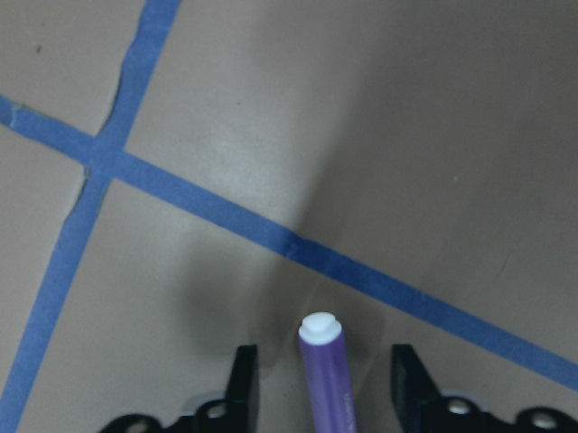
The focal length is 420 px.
Operator: how far away is the spot at pixel (x=251, y=252) from the camera in this shot
Robot: 144 mm
Operator: how far away is the spot at pixel (x=485, y=79) from the camera in this shot
Robot: 130 mm
Operator: how far away is the spot at pixel (x=386, y=128) from the camera in this shot
Robot: 134 mm
Operator: how far away is the spot at pixel (x=450, y=327) from the camera in this shot
Robot: 151 mm
Operator: how far away is the spot at pixel (x=549, y=192) from the camera in this shot
Robot: 139 mm
Operator: how far away is the spot at pixel (x=303, y=330) from the camera in this shot
Robot: 143 mm
Operator: How far back from the lens is the spot at pixel (x=327, y=336)?
Robot: 140 mm
